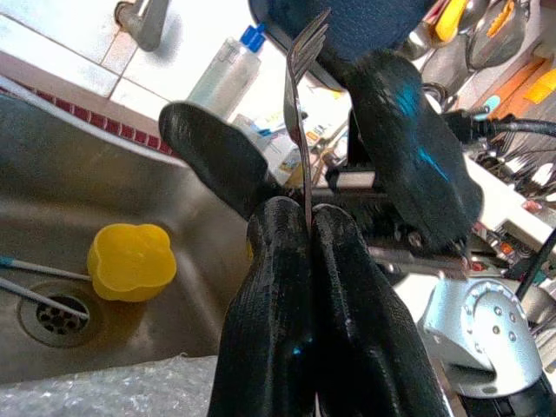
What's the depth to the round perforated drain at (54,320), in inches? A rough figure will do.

Roughly 15 inches.

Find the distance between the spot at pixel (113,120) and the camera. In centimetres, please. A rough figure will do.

Somewhere near 44 centimetres.

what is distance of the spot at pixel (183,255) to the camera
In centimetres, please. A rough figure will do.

Close to 55 centimetres.

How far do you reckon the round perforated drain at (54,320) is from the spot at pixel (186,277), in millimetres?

The distance is about 193 millimetres.

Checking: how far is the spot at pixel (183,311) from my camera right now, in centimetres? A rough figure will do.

It's roughly 49 centimetres from the lens.

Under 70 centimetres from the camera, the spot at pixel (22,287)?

Yes

